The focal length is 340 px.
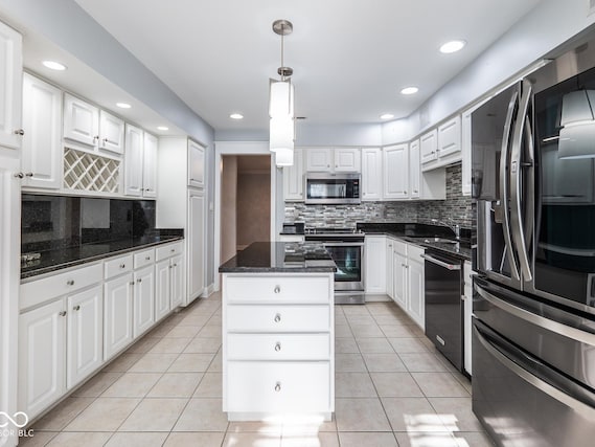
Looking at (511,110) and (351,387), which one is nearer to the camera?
(511,110)

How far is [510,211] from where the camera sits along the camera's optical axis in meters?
1.43

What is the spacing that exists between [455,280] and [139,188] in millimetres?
3202

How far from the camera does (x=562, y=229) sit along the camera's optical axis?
3.95 ft

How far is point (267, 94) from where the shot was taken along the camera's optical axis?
354 centimetres

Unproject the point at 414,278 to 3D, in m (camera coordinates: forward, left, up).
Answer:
(3.29, -1.16, -0.55)

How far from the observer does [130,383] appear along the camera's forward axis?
2.39 metres

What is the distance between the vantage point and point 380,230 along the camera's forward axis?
4.88 meters

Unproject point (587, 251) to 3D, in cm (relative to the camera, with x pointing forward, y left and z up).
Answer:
(110, -99, -10)

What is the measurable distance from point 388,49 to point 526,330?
2.18m

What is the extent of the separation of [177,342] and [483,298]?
103 inches

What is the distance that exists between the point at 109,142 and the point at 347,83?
227 centimetres

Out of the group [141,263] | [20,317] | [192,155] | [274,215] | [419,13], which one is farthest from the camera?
[274,215]

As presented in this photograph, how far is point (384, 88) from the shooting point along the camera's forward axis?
11.1 ft

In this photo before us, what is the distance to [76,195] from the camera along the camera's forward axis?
9.13 ft

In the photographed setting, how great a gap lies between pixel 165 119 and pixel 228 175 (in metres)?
3.48

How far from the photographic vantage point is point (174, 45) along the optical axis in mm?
2543

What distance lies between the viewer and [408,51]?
2.60 metres

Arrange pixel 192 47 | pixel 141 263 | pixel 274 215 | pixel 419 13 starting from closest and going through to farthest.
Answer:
1. pixel 419 13
2. pixel 192 47
3. pixel 141 263
4. pixel 274 215

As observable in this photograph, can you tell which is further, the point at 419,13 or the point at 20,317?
the point at 419,13

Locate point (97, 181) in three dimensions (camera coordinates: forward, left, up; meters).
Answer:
(3.11, 1.80, 0.38)

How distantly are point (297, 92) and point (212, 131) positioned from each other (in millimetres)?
1936

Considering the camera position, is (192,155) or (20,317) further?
(192,155)
